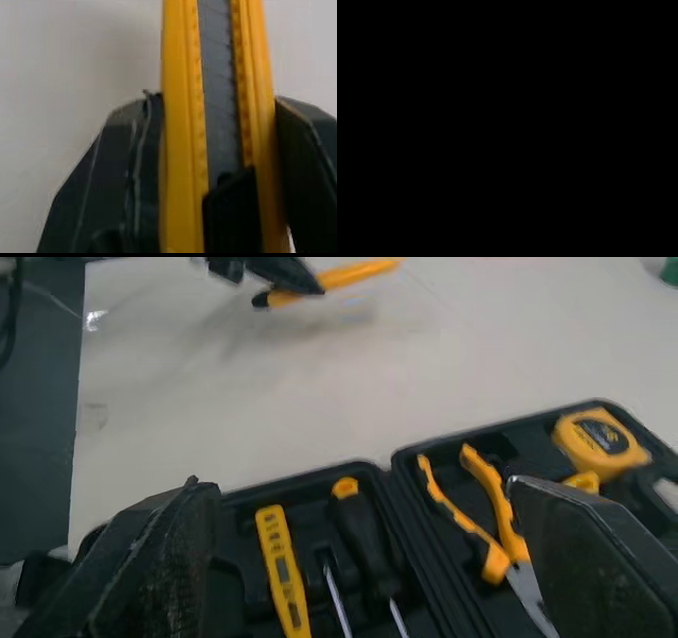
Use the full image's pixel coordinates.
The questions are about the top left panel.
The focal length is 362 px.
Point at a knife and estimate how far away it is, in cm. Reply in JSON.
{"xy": [216, 21], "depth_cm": 10.0}
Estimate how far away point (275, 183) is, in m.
0.081
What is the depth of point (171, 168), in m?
0.082
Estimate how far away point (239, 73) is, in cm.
9.3
